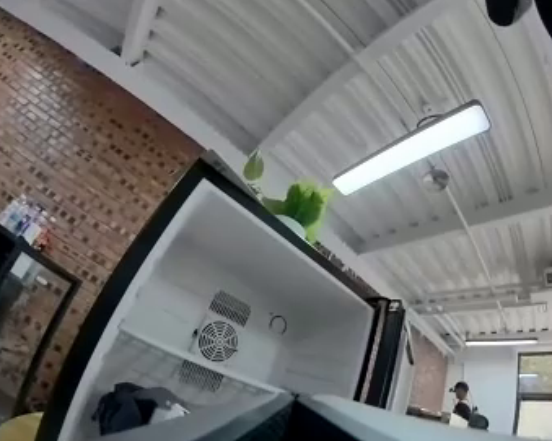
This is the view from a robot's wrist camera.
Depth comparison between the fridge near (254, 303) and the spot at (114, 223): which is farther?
the spot at (114, 223)
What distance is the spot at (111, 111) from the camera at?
6.0ft
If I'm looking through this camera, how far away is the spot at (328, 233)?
9.0ft
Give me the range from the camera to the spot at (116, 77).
6.3ft
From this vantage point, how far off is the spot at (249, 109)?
7.2ft
